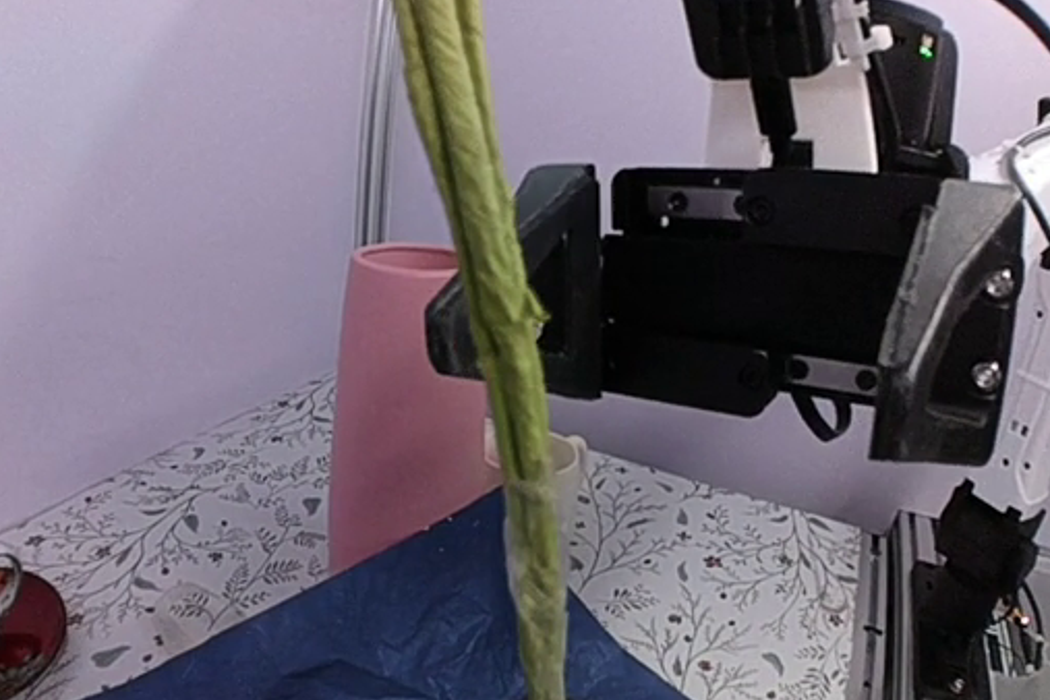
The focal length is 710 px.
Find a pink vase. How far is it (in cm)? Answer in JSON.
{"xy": [406, 406], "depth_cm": 43.7}
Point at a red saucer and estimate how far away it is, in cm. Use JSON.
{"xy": [19, 647], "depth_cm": 38.9}
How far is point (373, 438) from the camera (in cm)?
44.8
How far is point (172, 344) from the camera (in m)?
0.67
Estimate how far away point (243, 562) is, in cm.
54.8
